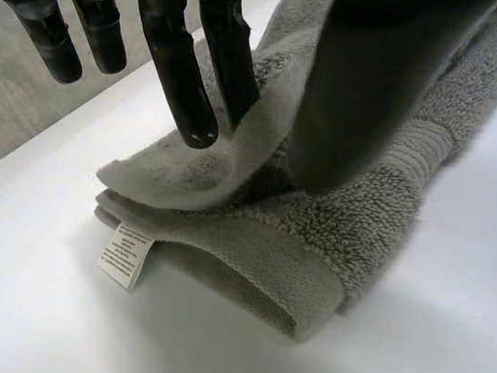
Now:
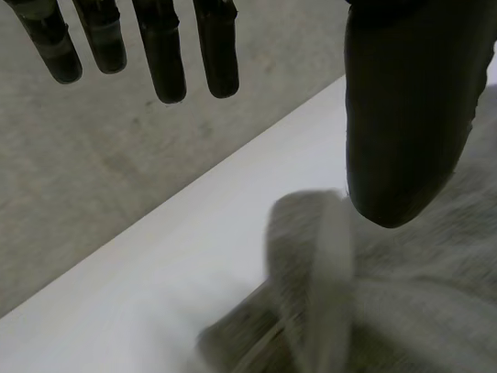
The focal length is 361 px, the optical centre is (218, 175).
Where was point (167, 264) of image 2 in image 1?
[67, 162]
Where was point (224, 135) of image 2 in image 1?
[129, 47]
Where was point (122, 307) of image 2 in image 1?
[20, 202]
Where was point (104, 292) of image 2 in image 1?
[1, 195]
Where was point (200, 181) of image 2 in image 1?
[104, 93]
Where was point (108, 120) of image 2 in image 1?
out of view
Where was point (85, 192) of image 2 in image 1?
out of view
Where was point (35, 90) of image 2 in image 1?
out of view
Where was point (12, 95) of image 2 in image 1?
out of view
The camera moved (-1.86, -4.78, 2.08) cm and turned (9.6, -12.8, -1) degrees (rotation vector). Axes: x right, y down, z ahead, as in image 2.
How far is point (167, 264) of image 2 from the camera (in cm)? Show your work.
Same point in image 1: (67, 162)
Lens distortion: small
With the camera's turn undone = (67, 162) rotated by (-9.6, 12.8, 1) degrees = (154, 220)
Shift in y = 220 - 264 = -44 px
Pixels from centre = 220 - 175 = 45 px
Depth = (focal length * move down - pixels from centre * move ahead) / shift = (361 * (-4.78) - 45 * 2.08) / (-44) = (-1725.58 - 93.6) / (-44) = -1819.18 / (-44) = 41.3 cm
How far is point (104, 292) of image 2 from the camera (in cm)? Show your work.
Same point in image 1: (1, 195)
Lens distortion: small
With the camera's turn undone = (1, 195) rotated by (-9.6, 12.8, 1) degrees = (95, 249)
Shift in y = 249 - 292 = -43 px
Pixels from centre = 249 - 175 = 74 px
Depth = (focal length * move down - pixels from centre * move ahead) / shift = (361 * (-4.78) - 74 * 2.08) / (-43) = (-1725.58 - 153.92) / (-43) = -1879.5 / (-43) = 43.7 cm
